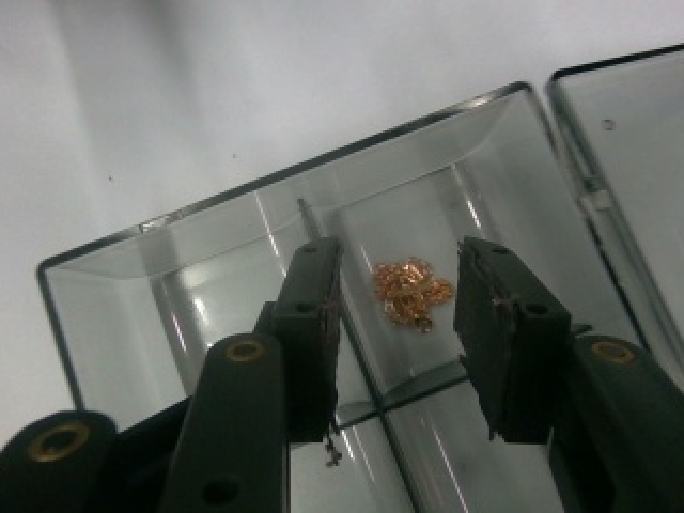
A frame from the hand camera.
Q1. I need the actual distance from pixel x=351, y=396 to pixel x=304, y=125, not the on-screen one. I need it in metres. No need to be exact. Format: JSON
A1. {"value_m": 0.09}

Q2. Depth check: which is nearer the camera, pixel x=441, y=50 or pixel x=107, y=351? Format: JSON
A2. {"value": "pixel x=107, y=351"}

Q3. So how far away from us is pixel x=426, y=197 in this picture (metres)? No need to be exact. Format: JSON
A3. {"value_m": 0.15}

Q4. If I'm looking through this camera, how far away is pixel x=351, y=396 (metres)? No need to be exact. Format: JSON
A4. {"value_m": 0.14}

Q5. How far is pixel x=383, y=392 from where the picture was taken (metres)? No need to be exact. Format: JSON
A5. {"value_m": 0.14}

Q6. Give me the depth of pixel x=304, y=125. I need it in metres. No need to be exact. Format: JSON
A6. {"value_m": 0.15}

